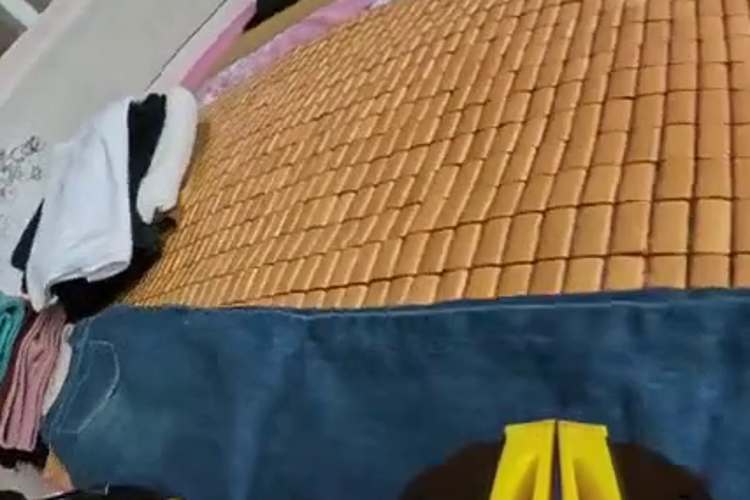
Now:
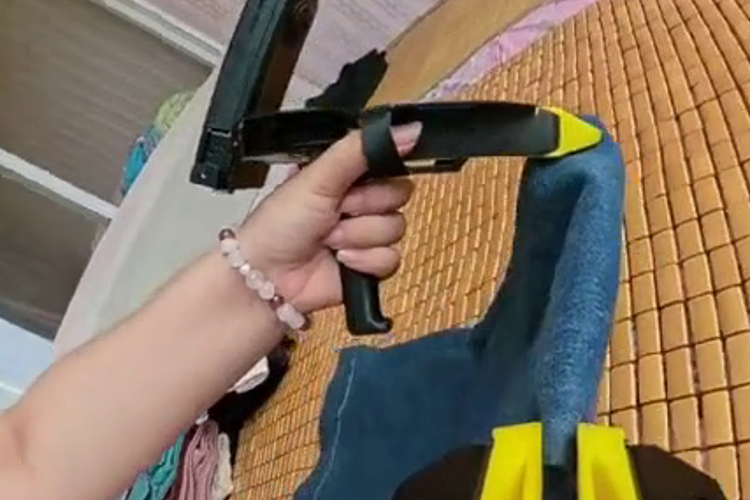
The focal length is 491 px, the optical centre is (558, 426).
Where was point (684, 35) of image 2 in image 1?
out of view
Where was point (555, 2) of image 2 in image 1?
out of view
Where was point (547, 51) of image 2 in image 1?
out of view
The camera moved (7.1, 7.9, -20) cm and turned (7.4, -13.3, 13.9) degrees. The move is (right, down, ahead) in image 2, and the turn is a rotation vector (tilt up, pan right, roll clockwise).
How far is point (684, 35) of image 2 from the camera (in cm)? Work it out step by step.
Match in image 1: out of view, so can't triangulate
Estimated depth ≈ 48.8 cm
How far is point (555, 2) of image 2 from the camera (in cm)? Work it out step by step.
Match in image 1: out of view, so can't triangulate
Estimated depth ≈ 75.6 cm
